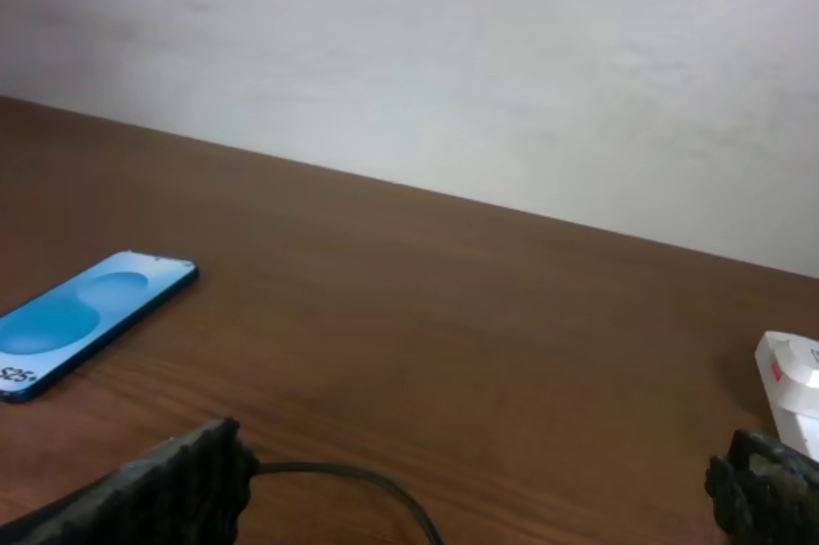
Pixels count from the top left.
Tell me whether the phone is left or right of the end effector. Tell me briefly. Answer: To grasp the phone, the jaws have to slide left.
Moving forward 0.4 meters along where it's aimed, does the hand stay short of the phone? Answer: No.
